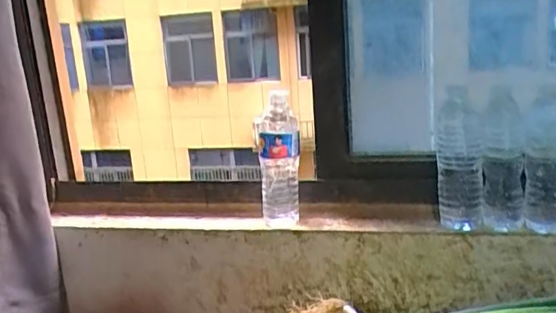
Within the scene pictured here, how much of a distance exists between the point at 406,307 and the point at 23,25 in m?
0.880

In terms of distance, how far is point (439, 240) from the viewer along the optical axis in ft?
2.604

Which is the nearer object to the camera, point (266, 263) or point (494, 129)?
point (494, 129)

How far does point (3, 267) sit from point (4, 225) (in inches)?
2.74

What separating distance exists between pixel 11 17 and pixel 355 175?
68.0 centimetres

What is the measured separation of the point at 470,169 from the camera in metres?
0.784

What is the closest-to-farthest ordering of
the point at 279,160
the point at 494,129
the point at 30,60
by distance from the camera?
1. the point at 494,129
2. the point at 279,160
3. the point at 30,60

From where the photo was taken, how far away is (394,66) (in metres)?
1.112

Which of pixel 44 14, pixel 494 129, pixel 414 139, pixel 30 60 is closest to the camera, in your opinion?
pixel 494 129

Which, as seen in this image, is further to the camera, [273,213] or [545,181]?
[273,213]

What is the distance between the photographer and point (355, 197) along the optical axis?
878mm

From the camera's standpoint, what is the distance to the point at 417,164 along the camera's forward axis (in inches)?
32.98

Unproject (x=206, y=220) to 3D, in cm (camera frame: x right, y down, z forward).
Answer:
(-12.7, 11.3, 93.0)

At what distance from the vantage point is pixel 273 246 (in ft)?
2.832

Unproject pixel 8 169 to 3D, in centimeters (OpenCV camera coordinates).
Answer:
(-44.8, 2.1, 87.4)

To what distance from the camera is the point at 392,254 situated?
0.816 m

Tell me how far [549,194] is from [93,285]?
81.2cm

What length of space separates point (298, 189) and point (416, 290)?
0.813ft

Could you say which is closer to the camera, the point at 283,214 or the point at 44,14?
the point at 283,214

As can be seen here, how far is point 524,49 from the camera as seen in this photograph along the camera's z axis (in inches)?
28.45

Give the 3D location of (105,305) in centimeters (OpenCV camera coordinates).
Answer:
(-33.7, 29.1, 102.7)

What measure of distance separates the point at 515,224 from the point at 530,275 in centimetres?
8.0

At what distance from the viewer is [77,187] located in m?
1.030
